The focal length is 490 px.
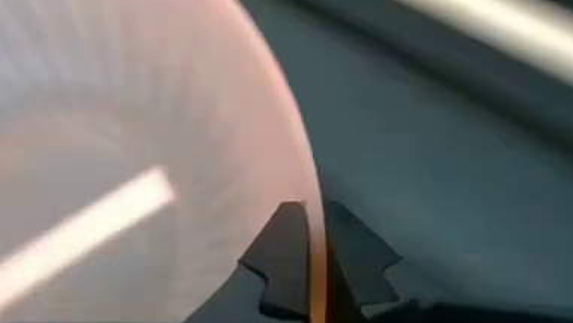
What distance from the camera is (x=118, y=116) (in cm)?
16.8

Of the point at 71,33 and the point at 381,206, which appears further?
the point at 381,206

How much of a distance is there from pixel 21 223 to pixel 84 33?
73 millimetres

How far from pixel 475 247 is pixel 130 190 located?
142mm

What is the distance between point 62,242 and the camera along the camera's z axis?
16.9 centimetres

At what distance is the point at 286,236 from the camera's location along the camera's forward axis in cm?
8.7

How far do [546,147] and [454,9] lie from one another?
0.258ft

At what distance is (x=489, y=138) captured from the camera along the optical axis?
0.742 feet

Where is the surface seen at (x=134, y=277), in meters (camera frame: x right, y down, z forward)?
(-0.053, 0.041, 0.167)

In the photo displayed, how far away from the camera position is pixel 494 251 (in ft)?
0.687

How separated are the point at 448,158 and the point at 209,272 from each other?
0.408 ft

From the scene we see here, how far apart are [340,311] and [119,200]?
118mm

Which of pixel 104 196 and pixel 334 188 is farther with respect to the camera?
pixel 334 188

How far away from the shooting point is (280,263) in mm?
77

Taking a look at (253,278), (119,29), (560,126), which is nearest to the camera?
(253,278)

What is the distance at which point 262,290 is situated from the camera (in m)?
0.070

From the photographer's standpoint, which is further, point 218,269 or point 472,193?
point 472,193

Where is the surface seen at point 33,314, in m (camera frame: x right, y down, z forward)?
(-0.089, 0.054, 0.165)

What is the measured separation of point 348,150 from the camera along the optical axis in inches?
9.28

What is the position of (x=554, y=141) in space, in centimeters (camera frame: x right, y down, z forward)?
(11.4, -0.9, 21.8)

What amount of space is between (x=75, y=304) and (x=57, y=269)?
0.014 meters

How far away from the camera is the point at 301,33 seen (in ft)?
0.857

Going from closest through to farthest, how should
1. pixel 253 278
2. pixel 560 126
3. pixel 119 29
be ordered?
pixel 253 278
pixel 119 29
pixel 560 126
